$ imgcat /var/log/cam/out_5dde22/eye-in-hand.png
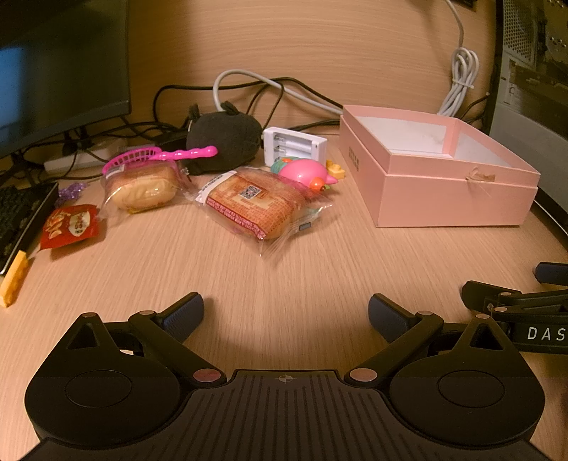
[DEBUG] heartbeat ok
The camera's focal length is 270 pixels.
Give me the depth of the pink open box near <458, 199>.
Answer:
roughly 19.9 cm
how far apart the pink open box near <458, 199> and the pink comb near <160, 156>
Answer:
roughly 31.0 cm
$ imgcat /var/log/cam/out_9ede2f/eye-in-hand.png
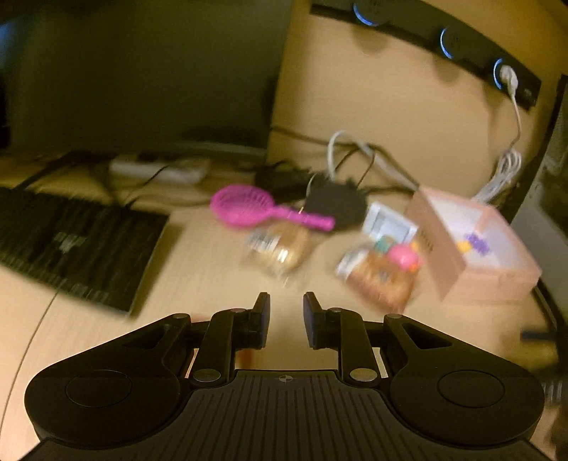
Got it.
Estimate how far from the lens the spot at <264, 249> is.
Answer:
roughly 29.9 cm
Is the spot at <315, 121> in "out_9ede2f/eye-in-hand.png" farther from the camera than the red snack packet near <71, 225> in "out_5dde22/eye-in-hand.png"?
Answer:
yes
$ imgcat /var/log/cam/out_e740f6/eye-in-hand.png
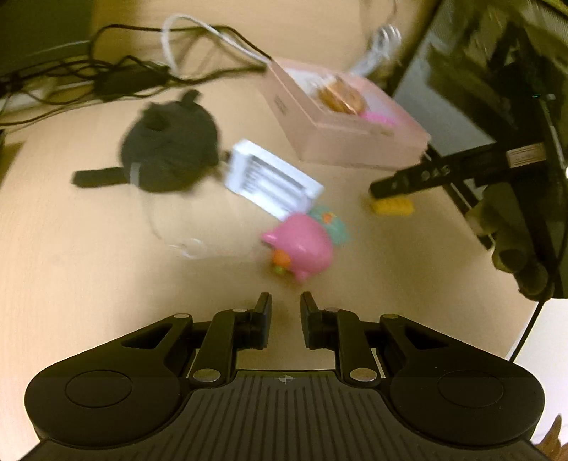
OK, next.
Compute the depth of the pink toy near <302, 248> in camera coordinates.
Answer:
roughly 17.8 cm
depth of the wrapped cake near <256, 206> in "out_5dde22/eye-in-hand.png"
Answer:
roughly 18.8 cm
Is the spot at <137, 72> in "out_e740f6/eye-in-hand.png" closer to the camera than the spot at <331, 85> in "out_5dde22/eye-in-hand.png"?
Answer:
yes
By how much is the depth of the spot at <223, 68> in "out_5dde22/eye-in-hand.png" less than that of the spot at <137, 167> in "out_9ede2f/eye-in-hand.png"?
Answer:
5.6 cm
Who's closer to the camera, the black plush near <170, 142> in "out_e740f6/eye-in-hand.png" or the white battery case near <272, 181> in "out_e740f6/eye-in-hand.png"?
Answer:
the black plush
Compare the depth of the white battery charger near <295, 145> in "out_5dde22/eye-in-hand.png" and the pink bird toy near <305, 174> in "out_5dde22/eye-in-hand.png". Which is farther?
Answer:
the white battery charger
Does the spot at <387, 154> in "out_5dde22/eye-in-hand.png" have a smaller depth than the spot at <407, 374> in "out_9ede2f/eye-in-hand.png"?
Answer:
no
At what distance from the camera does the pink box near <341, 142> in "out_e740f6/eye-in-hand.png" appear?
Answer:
roughly 28.7 cm
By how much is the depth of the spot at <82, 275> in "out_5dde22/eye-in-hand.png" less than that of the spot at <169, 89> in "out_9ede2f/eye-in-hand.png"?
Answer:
9.2 cm
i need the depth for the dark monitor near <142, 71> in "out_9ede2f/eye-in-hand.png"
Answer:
roughly 24.3 cm
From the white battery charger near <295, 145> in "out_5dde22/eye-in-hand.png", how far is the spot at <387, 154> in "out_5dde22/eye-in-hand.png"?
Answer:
roughly 11.5 cm
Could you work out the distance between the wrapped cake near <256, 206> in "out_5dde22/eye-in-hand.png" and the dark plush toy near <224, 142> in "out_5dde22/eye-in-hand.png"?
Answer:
roughly 13.3 cm
